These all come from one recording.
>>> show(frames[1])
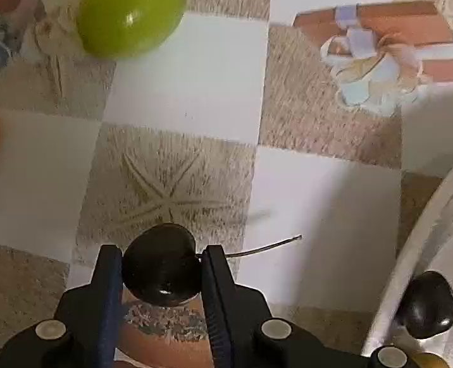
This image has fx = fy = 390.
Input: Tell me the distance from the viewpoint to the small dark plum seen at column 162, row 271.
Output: ~118 mm
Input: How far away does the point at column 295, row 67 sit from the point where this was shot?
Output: ~167 mm
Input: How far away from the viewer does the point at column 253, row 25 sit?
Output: ~170 mm
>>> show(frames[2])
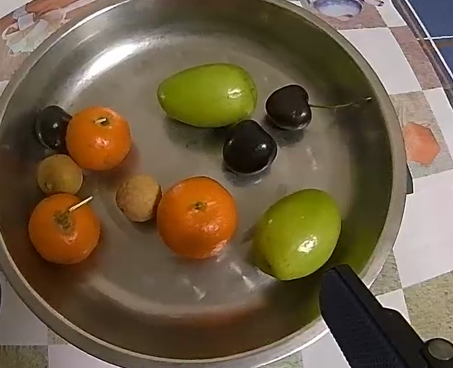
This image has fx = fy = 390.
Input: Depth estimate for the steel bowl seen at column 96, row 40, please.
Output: ~235 mm
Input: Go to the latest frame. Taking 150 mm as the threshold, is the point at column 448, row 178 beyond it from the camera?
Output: yep
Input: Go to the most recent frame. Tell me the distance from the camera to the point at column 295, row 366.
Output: ~184 mm
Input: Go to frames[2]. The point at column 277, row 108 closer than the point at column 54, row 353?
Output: nope
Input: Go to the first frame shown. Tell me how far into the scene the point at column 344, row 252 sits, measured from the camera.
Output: ~153 mm
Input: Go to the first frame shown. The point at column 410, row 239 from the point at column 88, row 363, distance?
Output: ~106 mm
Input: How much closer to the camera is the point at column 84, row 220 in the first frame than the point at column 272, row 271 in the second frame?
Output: 30 mm
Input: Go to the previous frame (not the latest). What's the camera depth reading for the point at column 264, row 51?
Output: ~167 mm
